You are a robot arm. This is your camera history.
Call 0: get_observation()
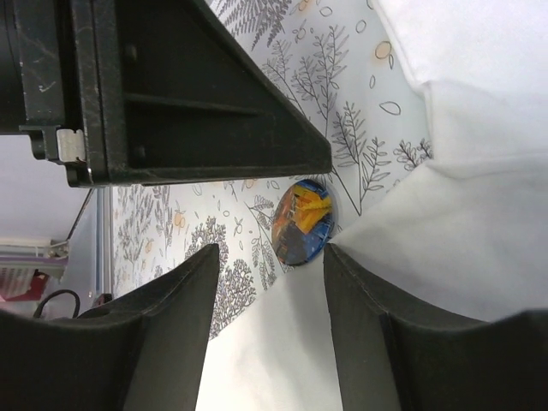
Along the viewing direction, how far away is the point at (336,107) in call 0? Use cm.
16.6 cm

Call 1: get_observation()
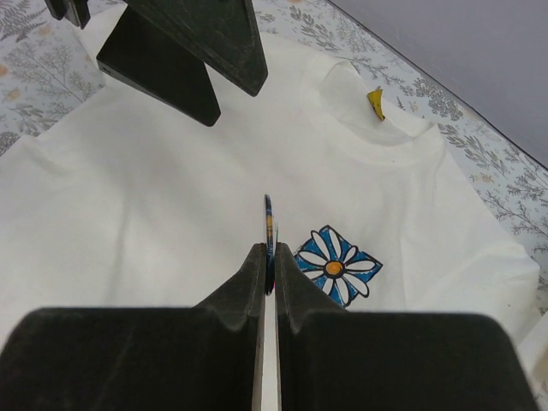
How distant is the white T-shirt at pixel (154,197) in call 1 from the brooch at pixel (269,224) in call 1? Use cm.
25.6 cm

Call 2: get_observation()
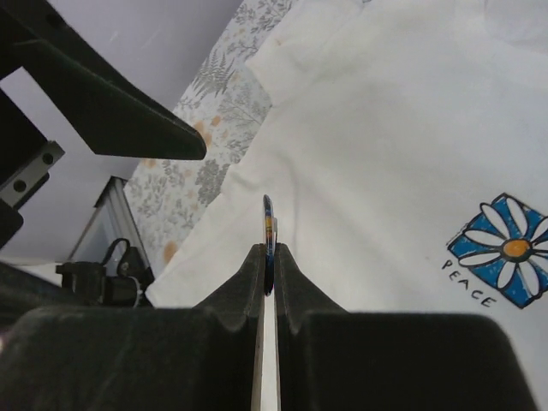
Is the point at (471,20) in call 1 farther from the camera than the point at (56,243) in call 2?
no

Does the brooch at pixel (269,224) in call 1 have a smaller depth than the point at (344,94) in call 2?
yes

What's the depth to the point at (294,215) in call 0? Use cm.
16.9 cm

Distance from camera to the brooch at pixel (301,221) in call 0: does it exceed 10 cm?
yes

